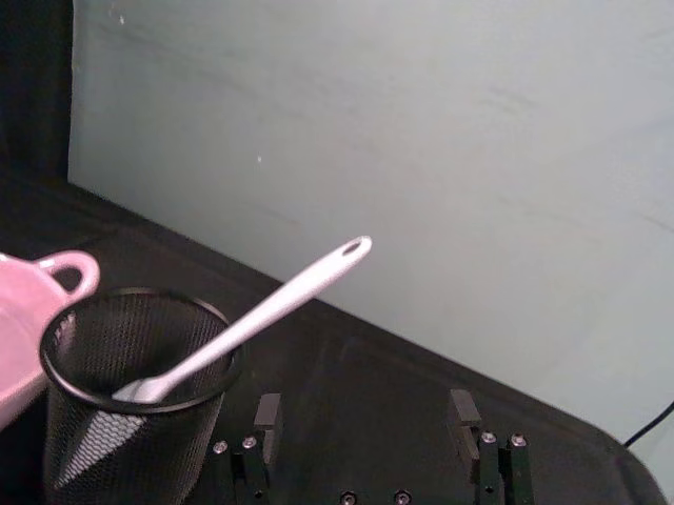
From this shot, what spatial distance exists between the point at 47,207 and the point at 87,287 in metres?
0.239

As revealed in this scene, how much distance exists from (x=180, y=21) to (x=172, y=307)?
683mm

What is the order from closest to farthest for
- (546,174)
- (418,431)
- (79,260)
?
(79,260) < (418,431) < (546,174)

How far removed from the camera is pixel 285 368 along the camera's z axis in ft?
1.204

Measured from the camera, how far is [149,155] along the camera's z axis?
830 mm

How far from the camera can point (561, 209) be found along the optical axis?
2.205ft

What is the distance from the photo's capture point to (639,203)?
642mm

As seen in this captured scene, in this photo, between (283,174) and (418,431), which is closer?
(418,431)

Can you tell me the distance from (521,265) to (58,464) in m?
0.699

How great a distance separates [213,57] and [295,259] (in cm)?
39.5

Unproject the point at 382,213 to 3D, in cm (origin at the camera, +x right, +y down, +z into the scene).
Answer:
(8.3, -7.2, 74.6)

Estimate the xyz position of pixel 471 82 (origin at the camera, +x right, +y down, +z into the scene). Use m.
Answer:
(0.209, -0.265, 0.640)

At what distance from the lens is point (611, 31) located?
0.574 m

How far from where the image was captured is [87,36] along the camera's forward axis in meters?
0.779

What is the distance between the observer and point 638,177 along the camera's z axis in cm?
63.0

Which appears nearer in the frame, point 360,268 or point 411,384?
point 411,384

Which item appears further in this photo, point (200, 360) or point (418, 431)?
point (418, 431)

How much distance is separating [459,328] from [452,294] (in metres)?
0.074

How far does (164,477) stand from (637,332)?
2.609ft

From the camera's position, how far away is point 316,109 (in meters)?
0.713

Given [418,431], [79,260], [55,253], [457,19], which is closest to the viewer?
[79,260]

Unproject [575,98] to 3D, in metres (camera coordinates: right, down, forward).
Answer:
(0.356, -0.231, 0.613)

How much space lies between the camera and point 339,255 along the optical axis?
21.2cm
